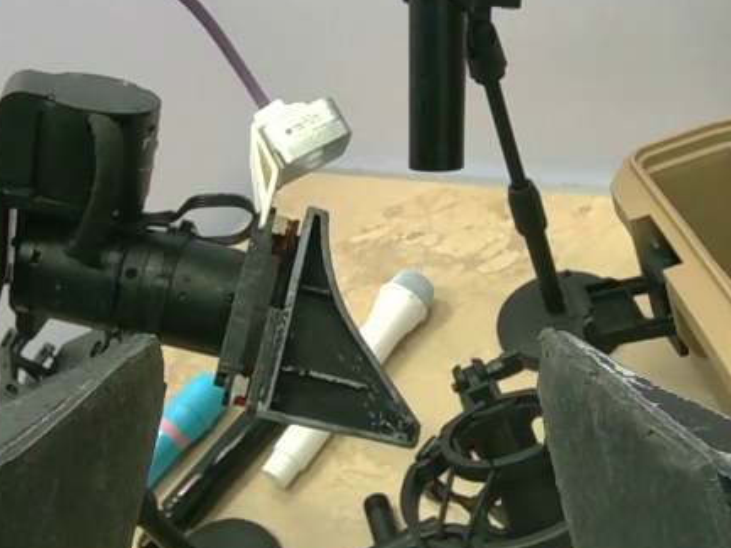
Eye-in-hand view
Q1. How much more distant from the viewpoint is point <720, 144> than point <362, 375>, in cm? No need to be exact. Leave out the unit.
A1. 12

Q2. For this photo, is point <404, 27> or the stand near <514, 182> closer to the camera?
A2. stand near <514, 182>

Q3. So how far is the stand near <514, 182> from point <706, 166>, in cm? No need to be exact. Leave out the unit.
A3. 13

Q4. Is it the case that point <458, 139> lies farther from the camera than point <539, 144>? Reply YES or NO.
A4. NO

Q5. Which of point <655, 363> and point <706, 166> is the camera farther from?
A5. point <655, 363>

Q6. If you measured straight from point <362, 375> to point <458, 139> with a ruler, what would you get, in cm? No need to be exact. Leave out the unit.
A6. 18

